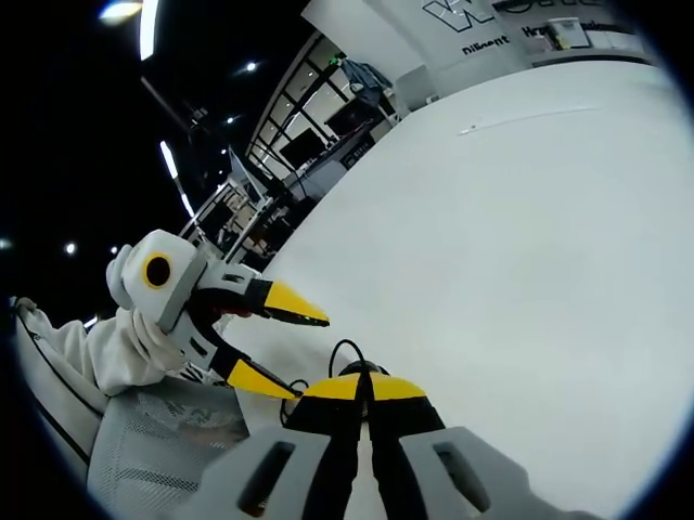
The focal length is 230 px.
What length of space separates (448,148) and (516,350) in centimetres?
36.3

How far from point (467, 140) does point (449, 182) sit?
0.462 ft

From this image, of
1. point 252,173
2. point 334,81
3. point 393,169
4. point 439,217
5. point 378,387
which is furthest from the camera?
point 334,81

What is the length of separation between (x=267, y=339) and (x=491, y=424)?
0.32 metres

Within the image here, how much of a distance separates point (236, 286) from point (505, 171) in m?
0.29

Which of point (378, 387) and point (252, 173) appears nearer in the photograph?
point (378, 387)

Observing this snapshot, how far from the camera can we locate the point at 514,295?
0.12 m

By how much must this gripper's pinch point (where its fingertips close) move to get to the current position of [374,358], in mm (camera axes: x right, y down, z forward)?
(9, 11, 45)

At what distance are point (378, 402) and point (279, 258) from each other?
1.823 ft

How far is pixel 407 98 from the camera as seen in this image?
5.838 ft

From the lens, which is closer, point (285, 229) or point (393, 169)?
point (393, 169)

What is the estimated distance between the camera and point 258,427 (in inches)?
7.57

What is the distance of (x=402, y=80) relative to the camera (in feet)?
5.38

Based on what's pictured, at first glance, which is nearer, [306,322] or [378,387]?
[378,387]

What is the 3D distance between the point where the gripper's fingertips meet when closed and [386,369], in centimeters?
3.8

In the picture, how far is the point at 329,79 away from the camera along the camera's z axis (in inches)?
102.16

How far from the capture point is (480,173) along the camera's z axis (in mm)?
236

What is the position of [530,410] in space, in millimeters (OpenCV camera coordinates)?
(87, 72, 73)

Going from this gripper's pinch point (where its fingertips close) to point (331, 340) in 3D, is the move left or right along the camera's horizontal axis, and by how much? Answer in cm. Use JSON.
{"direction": "left", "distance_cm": 3.1}

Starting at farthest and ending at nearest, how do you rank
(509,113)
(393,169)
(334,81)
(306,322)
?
(334,81)
(393,169)
(509,113)
(306,322)

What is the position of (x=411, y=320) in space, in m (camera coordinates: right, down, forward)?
(0.042, 0.042, 0.173)

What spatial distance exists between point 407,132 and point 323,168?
61.34 inches

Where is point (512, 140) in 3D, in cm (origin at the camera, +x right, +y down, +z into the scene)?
(21.7, -17.7, 23.3)

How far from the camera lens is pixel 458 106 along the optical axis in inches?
20.55

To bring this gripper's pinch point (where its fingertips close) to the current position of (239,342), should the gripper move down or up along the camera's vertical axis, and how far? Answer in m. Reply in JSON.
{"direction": "down", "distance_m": 0.089}

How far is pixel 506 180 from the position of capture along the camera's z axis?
0.20m

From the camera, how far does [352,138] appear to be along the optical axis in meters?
1.93
